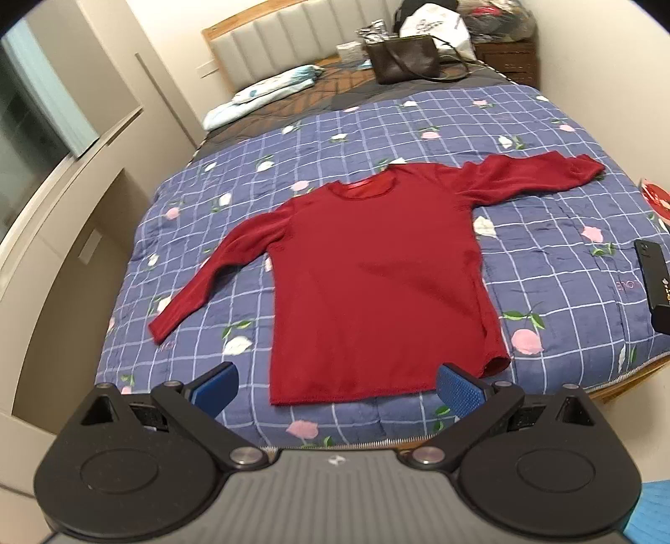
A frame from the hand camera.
Question: how far away is the surface at <437, 225> from the surface at <456, 392>
Answer: 0.488 m

Question: how far away is the surface at <516, 222> from the surface at <227, 212>
Answer: 0.720 m

Question: how far away is the surface at <455, 111> from the surface at <394, 194>
Answer: 0.428 m

Question: What's the distance from my viewpoint to the surface at <455, 111>?
Answer: 0.773 m

Question: camera distance: the surface at <394, 194> less than the surface at <199, 124>?
Answer: yes

Question: checking depth order, the surface at <516, 222> or the surface at <227, 212> nearer the camera?
Answer: the surface at <516, 222>

